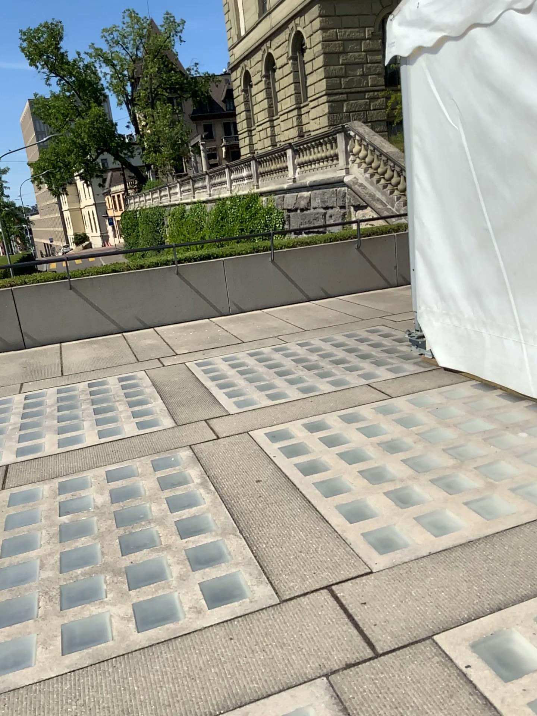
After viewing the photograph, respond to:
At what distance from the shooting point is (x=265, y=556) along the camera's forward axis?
98.0 inches

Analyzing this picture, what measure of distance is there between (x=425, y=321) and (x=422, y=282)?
12.8 inches

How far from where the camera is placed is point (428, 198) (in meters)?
4.72

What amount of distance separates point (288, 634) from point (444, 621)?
544mm

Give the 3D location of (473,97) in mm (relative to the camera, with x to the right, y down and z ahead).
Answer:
(1336, -1641, 3855)

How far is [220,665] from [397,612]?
64 centimetres

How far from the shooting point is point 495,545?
2.44 m

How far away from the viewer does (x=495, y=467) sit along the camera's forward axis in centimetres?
314

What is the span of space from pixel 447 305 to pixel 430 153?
118cm

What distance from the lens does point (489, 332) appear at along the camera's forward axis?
420 centimetres

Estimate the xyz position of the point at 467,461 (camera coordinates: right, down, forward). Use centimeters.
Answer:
(109, 61, 322)

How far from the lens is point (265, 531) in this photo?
106 inches

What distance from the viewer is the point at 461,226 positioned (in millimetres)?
4262

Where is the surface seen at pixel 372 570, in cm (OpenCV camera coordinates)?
(41, 87, 235)

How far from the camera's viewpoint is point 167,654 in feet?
6.54

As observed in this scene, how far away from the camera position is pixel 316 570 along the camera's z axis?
239cm
